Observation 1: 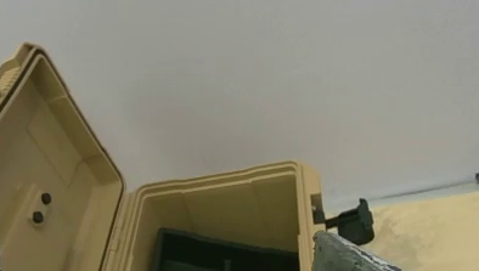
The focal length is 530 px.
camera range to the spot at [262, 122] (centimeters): 78.2
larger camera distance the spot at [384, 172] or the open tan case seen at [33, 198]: spot at [384, 172]
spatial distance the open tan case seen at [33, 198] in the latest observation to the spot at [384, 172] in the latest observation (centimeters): 53.5
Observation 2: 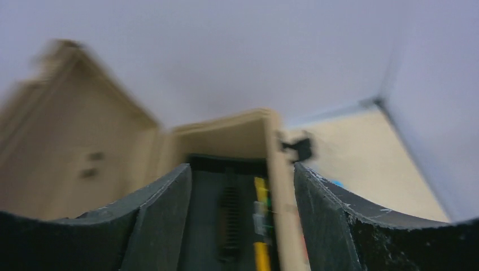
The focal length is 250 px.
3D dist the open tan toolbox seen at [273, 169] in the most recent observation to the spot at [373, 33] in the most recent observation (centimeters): 35.8
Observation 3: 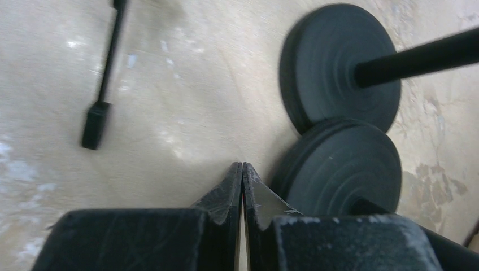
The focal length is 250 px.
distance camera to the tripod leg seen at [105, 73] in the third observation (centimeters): 11.1
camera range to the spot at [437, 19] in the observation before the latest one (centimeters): 40.7
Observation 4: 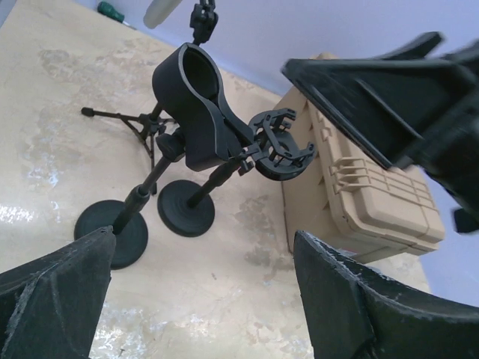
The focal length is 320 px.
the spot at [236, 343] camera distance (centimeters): 51.0
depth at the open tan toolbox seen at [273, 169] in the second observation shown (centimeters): 41.8
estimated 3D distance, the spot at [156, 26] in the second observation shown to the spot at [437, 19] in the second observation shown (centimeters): 49.4
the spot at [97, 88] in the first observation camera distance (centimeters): 74.0
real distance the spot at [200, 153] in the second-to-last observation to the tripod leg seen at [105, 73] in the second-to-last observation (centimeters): 6.3
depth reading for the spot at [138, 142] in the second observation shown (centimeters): 48.3
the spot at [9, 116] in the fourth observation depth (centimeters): 48.3
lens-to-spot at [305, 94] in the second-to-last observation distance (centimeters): 16.0
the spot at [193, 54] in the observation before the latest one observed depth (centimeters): 14.3
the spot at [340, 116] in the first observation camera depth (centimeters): 77.8
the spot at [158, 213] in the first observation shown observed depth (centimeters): 71.4
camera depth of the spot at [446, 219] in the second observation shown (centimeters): 45.4
